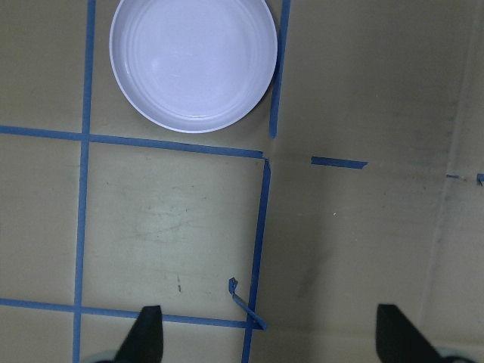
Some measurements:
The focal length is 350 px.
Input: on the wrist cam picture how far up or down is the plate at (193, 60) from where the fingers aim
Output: Just 7.1 inches up.
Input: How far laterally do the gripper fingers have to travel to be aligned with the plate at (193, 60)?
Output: I'd say 3.0 inches to the left.
